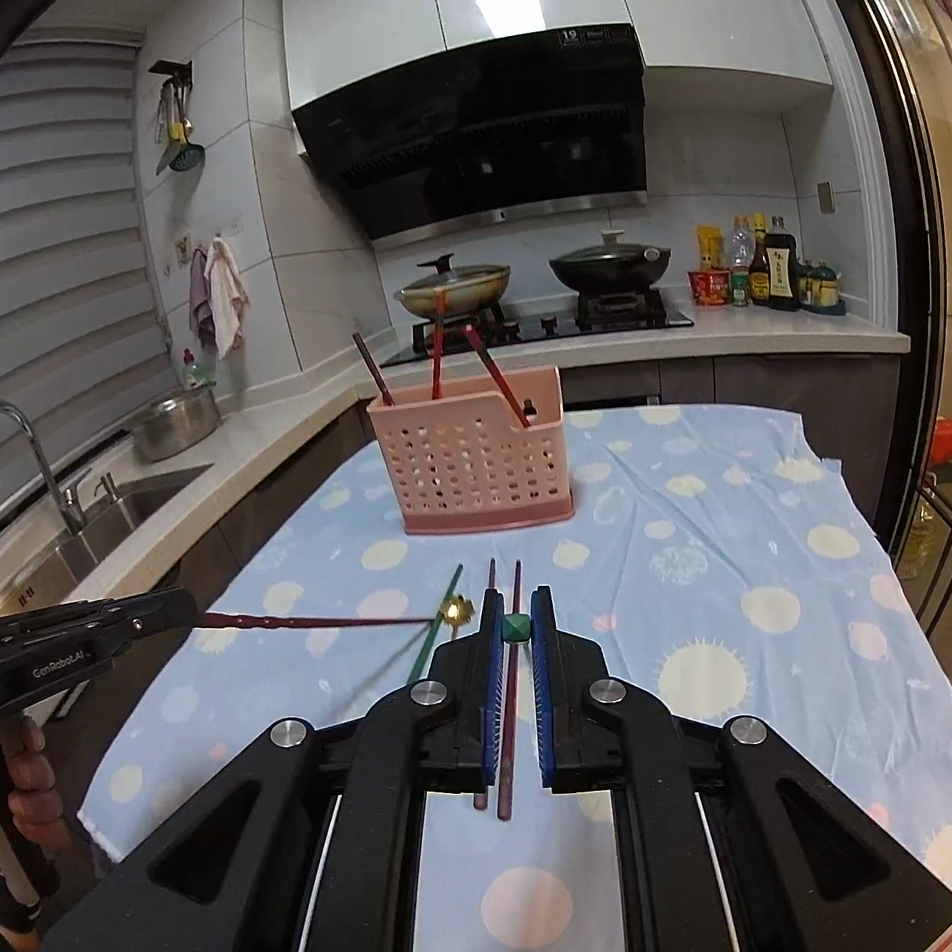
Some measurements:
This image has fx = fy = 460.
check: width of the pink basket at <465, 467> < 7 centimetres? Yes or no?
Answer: No.
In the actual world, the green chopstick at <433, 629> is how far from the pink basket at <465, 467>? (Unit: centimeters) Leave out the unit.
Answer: 16.0
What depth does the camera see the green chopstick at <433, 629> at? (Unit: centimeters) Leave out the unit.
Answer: 35.4
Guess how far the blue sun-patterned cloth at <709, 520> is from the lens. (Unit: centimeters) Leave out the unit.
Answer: 41.4
